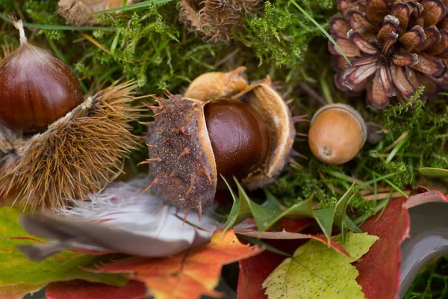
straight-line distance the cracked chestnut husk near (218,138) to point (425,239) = 8 centimetres
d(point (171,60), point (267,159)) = 5 centimetres
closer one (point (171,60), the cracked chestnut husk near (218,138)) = the cracked chestnut husk near (218,138)
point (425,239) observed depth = 22 centimetres
